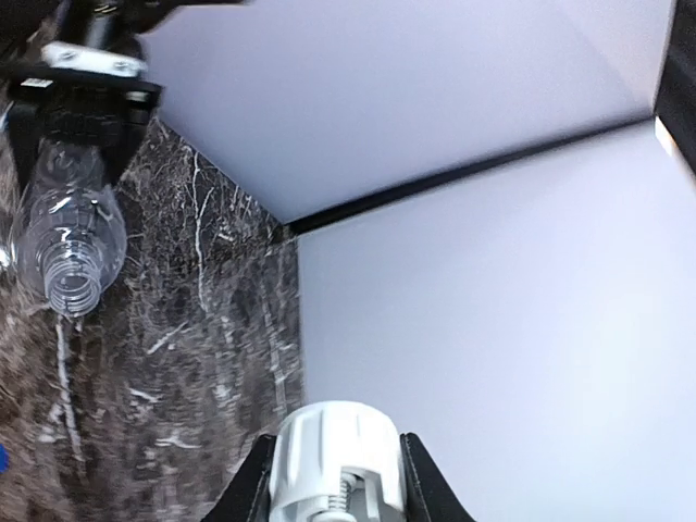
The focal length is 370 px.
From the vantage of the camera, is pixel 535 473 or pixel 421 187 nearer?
pixel 535 473

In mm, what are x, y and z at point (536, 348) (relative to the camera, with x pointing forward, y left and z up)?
(593, -358, -156)

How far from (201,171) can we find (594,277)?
0.743m

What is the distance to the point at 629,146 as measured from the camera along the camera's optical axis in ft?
2.070

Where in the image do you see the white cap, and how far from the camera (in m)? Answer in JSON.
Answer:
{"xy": [332, 435], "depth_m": 0.076}

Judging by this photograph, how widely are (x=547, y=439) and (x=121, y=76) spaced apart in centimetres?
71.0

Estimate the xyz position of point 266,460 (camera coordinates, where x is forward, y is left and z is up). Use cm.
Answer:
(7.7, 1.6, -4.6)

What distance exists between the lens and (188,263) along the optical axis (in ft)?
1.724

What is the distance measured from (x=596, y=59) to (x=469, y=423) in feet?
2.374

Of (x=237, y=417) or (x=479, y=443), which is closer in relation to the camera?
(x=237, y=417)

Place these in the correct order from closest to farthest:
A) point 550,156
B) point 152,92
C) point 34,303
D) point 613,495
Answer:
1. point 152,92
2. point 34,303
3. point 613,495
4. point 550,156

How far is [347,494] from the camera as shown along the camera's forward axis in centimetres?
7.1

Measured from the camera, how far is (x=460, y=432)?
0.595m

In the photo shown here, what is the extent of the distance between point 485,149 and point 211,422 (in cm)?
74.2

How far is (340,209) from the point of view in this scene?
0.885 m

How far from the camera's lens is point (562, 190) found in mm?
675

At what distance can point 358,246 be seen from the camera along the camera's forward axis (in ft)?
2.787

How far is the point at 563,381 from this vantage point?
547 mm
